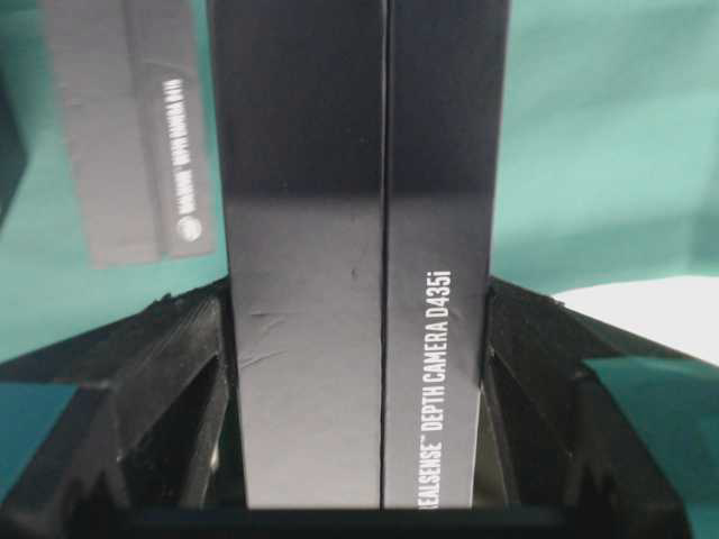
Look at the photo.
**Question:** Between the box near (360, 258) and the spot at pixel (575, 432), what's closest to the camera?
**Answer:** The nearer one is the spot at pixel (575, 432).

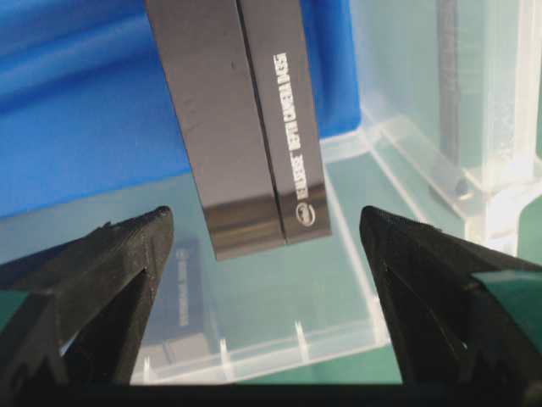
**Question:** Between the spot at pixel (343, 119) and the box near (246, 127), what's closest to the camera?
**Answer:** The nearer one is the box near (246, 127).

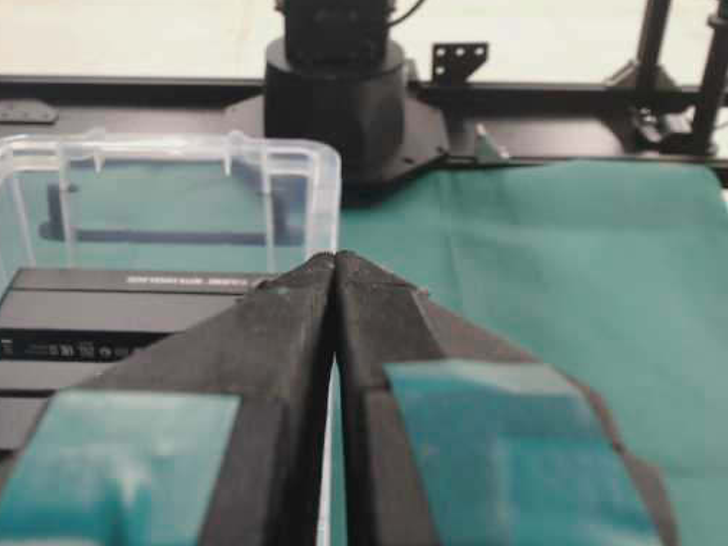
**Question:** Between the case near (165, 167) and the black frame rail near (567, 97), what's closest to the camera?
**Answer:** The nearer one is the case.

